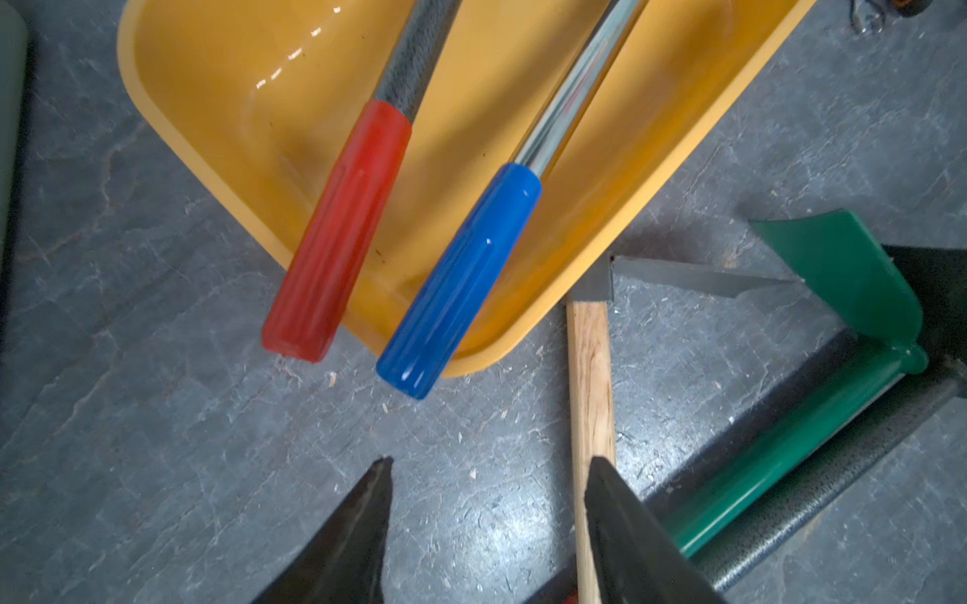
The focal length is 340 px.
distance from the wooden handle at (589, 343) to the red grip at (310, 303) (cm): 15.2
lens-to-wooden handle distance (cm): 20.4
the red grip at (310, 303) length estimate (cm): 11.3
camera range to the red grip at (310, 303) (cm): 13.2
